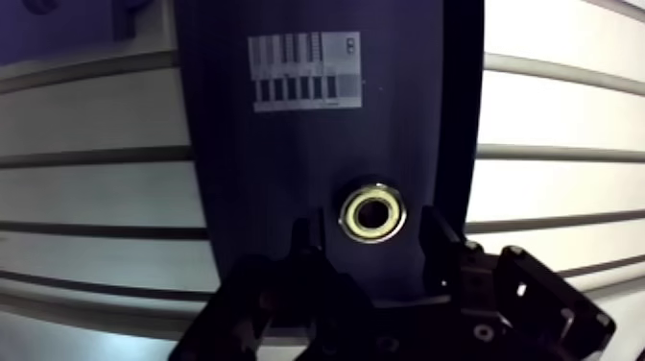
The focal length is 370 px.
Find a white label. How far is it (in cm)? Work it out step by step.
Location: (305, 71)
Edges: (250, 73), (360, 69)
Apparent size = sqrt((360 - 250)^2 + (73 - 69)^2) = 110 px
Real size ≈ 5.0 cm
Distance = focal length * real size / apparent size = 370 * 5.0 / 110 = 16.8 cm
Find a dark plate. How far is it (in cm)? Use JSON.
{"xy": [260, 173], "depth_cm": 18.3}
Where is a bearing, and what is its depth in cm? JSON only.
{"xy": [372, 211], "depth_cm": 18.6}
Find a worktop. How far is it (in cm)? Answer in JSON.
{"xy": [95, 115], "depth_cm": 17.4}
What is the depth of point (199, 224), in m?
0.204
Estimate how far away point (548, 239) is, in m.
0.216
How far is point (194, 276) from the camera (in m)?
0.221
